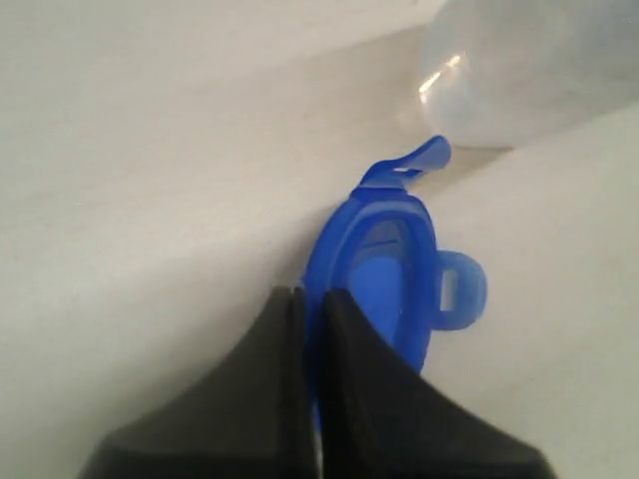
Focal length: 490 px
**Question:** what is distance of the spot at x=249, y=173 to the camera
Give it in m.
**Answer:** 0.204 meters

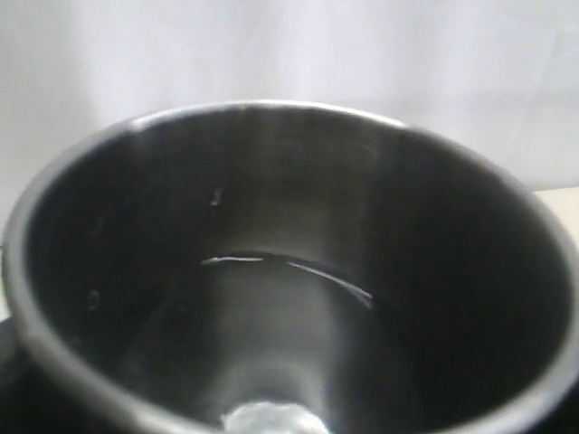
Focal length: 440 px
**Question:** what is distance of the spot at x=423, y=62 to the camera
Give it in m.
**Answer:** 0.420 meters

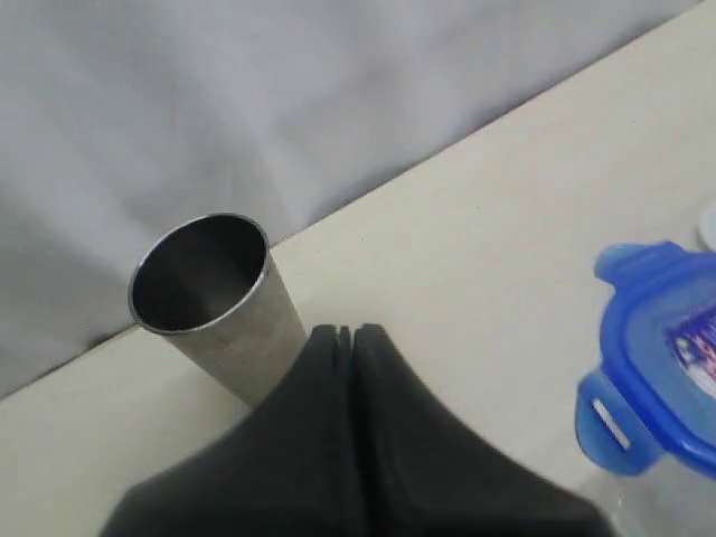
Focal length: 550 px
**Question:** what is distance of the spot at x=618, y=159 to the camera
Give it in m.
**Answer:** 0.495 meters

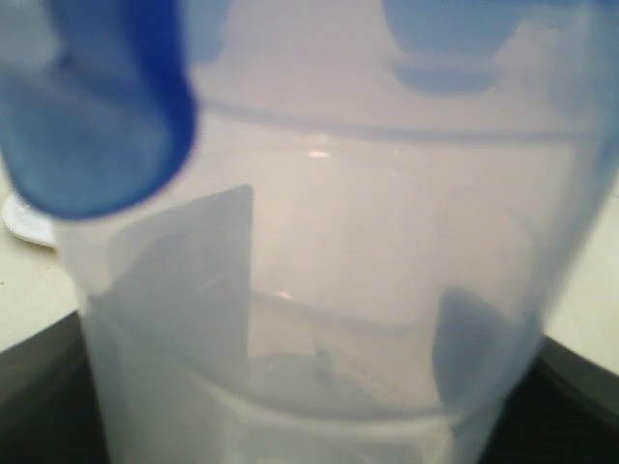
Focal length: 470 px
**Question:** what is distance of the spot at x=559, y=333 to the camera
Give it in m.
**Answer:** 0.258 meters

